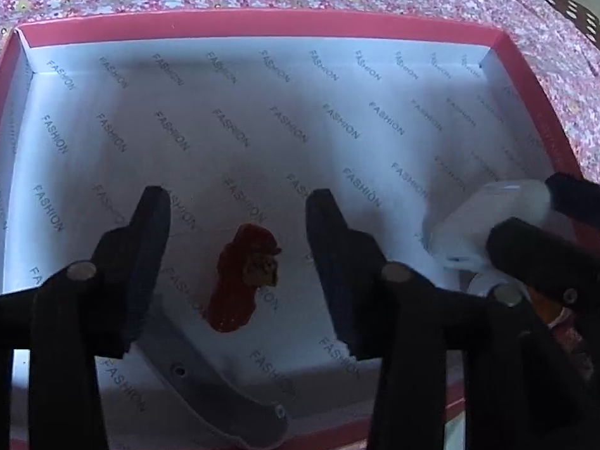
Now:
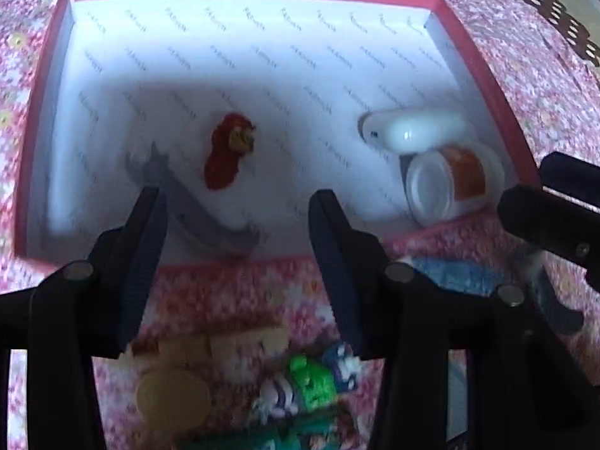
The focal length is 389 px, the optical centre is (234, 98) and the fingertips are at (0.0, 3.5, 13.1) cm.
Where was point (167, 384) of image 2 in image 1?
out of view
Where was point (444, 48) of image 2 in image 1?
[505, 95]
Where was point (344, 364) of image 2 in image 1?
out of view
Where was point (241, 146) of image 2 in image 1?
[261, 277]
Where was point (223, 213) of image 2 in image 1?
[235, 365]
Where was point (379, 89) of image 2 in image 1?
[435, 163]
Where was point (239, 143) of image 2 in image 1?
[258, 275]
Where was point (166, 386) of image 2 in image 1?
out of view
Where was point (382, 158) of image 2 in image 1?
[441, 267]
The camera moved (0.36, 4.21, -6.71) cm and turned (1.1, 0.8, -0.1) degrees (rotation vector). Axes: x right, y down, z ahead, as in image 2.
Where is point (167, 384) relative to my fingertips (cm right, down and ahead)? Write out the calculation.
In image 1: out of view, so can't triangulate
Depth by eye ~ 12.5 cm
Right of the camera ~ -2.7 cm
Down from the camera ~ 11.6 cm
Offset = (right, down, depth) - fingertips = (-2.7, 11.6, 12.5) - (0.0, 3.5, 13.1) = (-2.7, 8.1, -0.6) cm
Between the fingers? no
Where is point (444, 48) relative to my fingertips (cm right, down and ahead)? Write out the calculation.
In image 1: (505, 95)
Lens distortion: too large to triangulate
Depth by eye ~ 27.1 cm
Right of the camera ~ 16.5 cm
Down from the camera ~ -3.9 cm
Offset = (right, down, depth) - fingertips = (16.5, -3.9, 27.1) - (0.0, 3.5, 13.1) = (16.5, -7.4, 14.0) cm
Between the fingers? no
